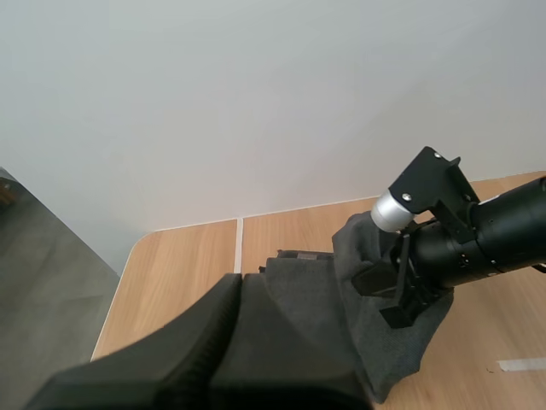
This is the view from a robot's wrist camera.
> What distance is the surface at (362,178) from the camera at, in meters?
That's 0.569 m.
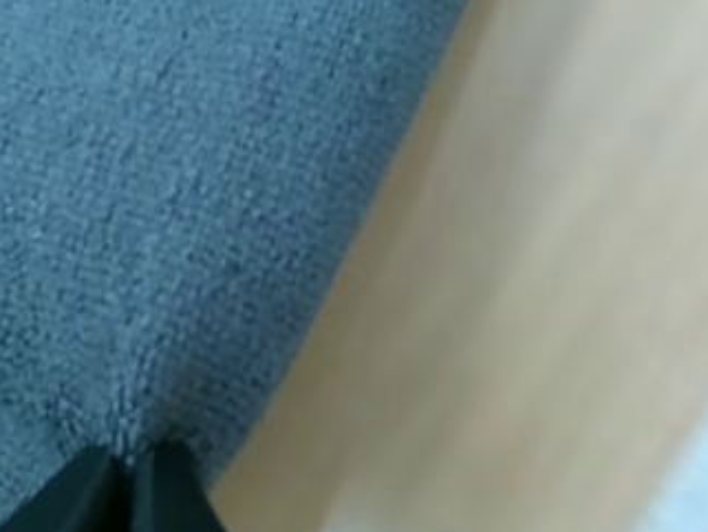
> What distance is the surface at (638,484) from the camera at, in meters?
That's 0.166 m.
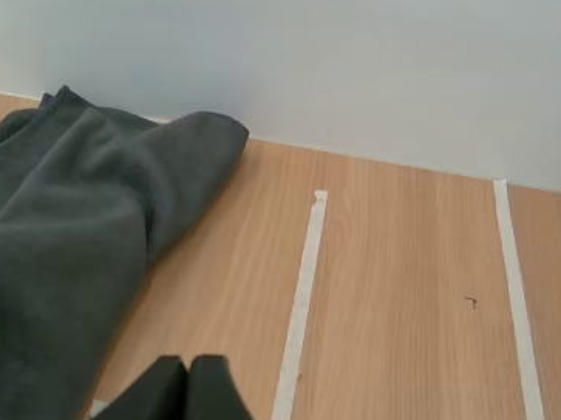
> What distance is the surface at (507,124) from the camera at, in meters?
That's 0.528 m.
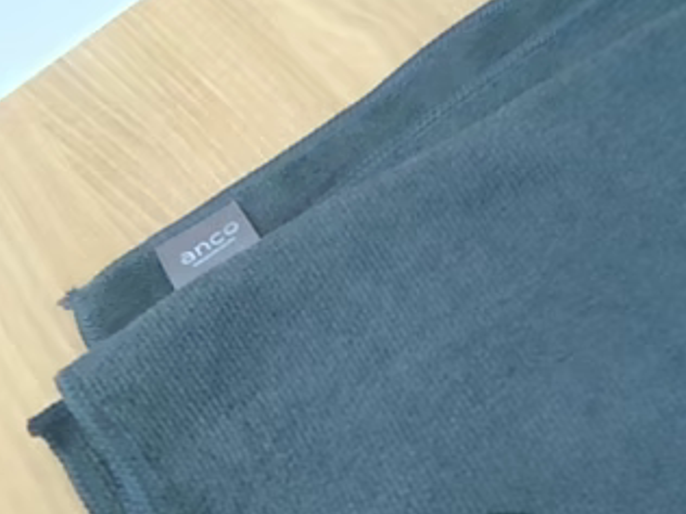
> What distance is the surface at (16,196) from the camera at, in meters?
That's 0.328 m.
